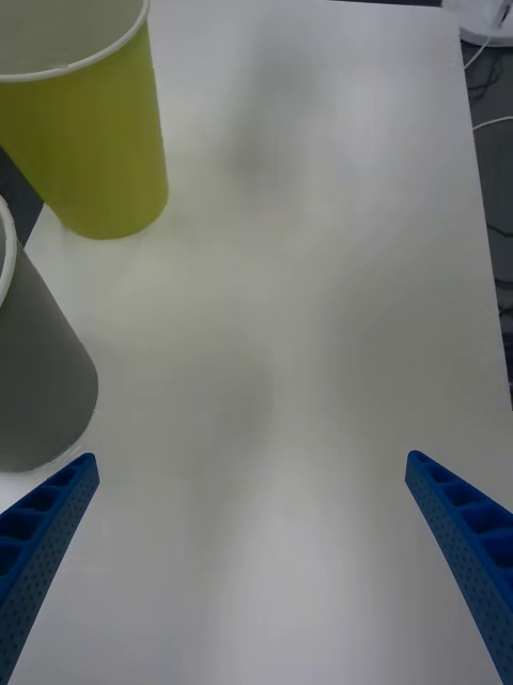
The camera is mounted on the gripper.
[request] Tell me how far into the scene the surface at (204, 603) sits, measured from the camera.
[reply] 37.2cm.
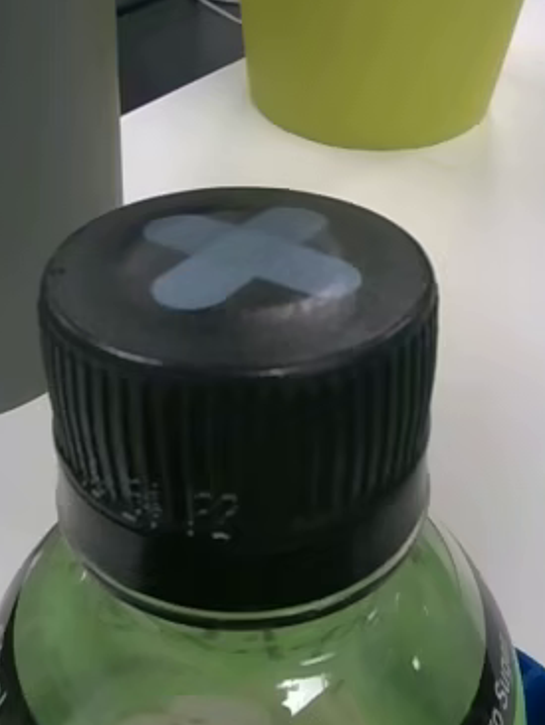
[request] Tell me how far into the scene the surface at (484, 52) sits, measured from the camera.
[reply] 44.4cm.
